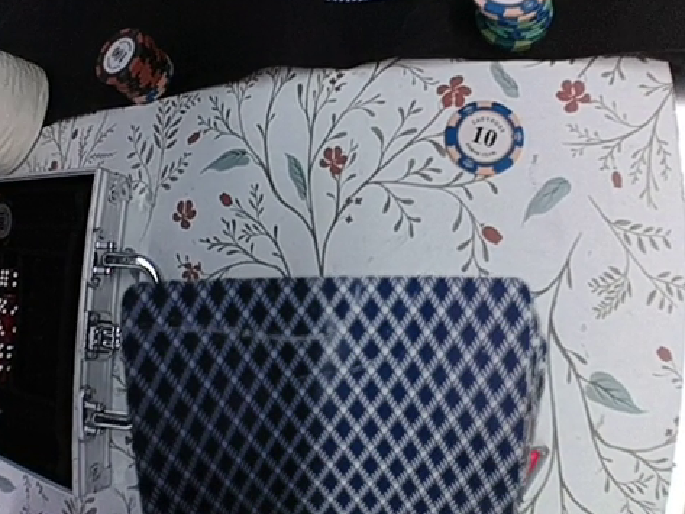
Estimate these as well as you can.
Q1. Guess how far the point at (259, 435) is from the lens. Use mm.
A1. 60mm

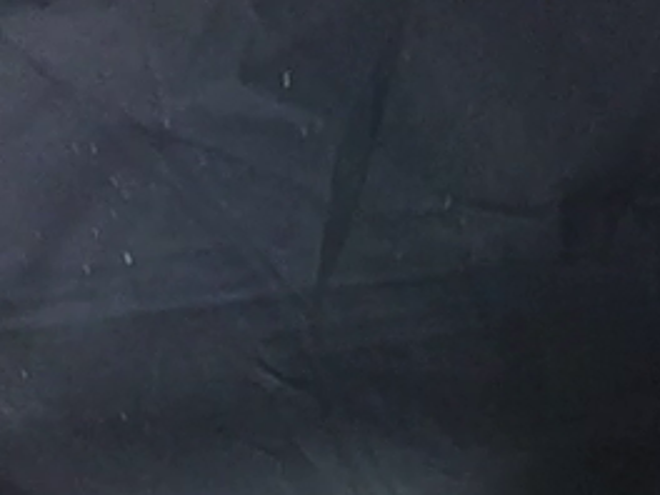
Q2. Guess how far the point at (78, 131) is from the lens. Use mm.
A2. 150mm

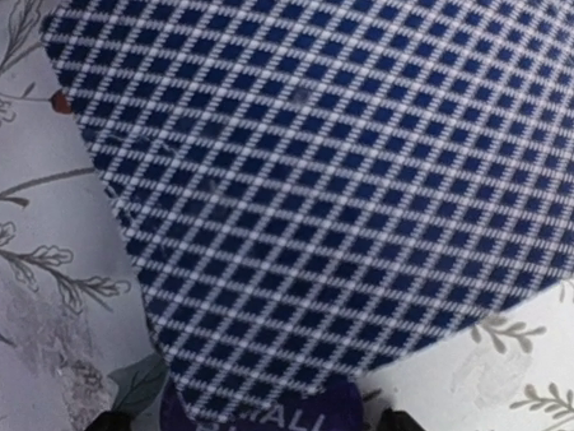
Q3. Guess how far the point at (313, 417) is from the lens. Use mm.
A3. 92mm

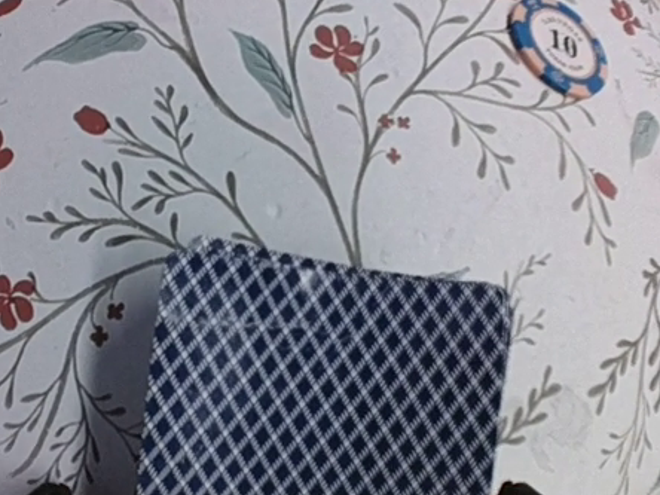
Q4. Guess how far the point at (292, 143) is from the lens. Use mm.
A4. 120mm

